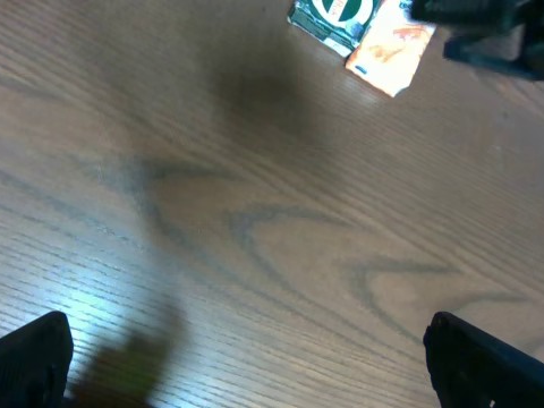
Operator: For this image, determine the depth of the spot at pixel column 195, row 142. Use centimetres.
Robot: 27.8
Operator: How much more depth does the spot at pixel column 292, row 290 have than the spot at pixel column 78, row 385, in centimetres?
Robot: 5.6
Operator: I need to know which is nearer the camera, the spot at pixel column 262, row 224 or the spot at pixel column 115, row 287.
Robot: spot at pixel column 115, row 287
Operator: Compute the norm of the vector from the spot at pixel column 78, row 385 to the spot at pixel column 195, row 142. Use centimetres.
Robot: 19.1
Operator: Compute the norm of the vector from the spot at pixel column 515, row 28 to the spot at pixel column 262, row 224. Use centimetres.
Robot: 22.7
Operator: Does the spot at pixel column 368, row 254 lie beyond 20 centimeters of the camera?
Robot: Yep.
